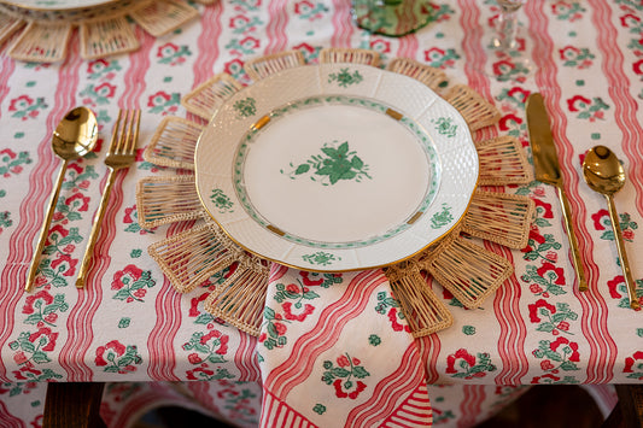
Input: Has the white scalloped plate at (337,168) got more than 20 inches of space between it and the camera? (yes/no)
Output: yes
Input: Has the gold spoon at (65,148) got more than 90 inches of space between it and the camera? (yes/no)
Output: no
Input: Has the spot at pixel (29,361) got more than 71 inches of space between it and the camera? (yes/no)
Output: no
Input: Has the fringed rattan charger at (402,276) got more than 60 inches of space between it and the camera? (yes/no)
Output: no
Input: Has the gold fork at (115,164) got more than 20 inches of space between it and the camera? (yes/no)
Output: yes
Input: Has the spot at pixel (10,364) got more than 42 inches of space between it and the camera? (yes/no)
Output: no
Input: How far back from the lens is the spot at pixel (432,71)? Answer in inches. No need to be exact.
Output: 38
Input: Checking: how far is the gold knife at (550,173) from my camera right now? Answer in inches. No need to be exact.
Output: 34
